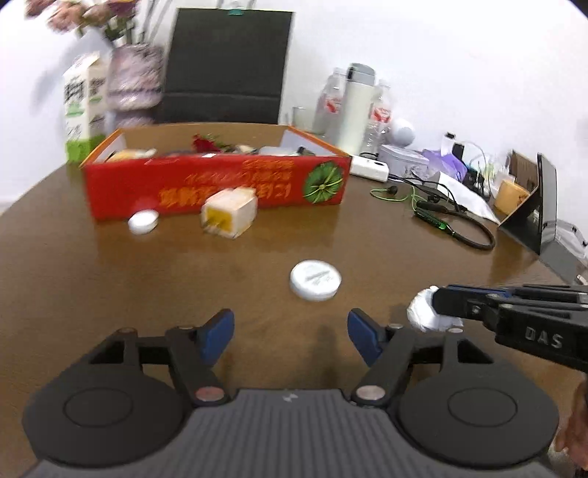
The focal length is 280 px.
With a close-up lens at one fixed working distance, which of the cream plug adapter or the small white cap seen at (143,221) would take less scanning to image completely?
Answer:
The small white cap.
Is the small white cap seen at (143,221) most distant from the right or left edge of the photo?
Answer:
Right.
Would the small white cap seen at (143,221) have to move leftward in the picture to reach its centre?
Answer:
No.
